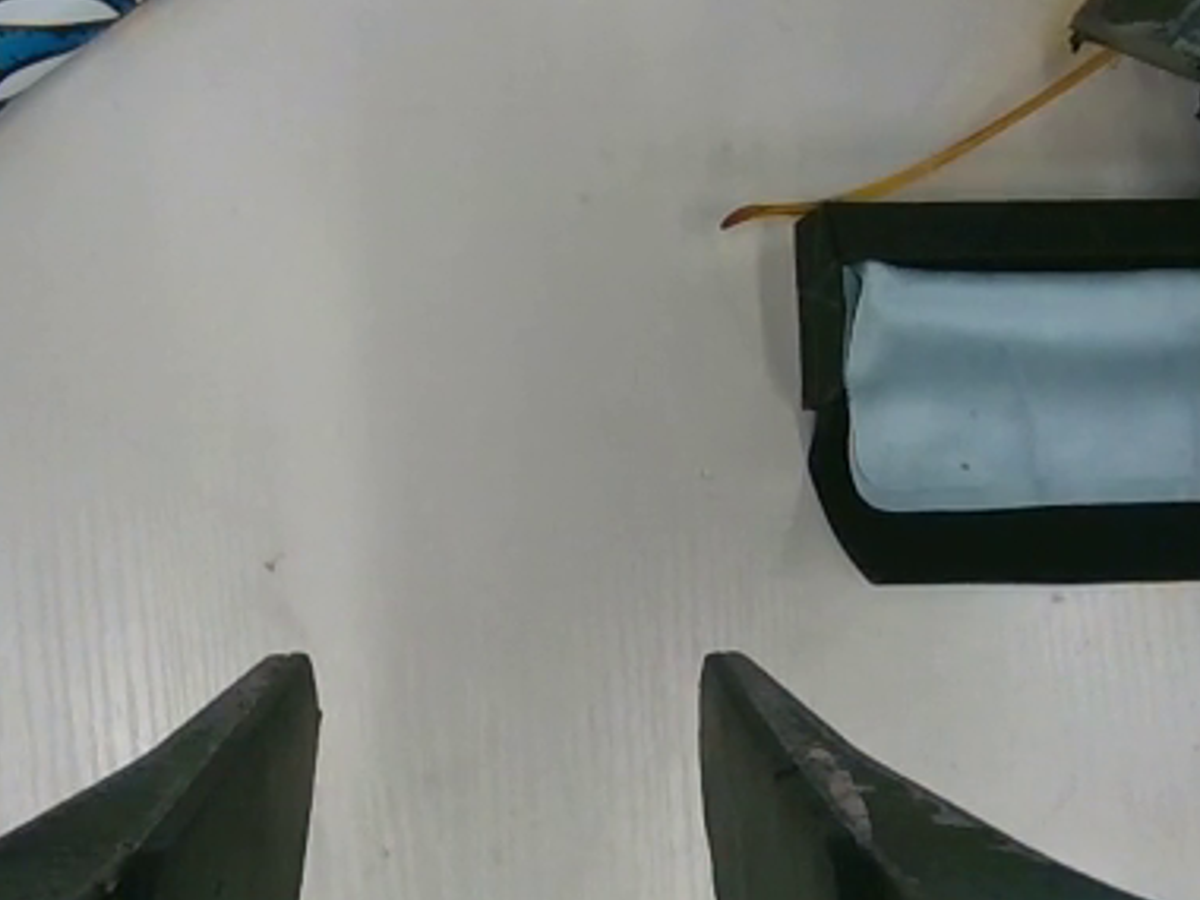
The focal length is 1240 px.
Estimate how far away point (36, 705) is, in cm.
30.7
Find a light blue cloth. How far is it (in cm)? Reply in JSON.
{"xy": [1002, 390], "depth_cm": 33.7}
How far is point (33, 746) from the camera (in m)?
0.31
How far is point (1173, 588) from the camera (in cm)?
35.3
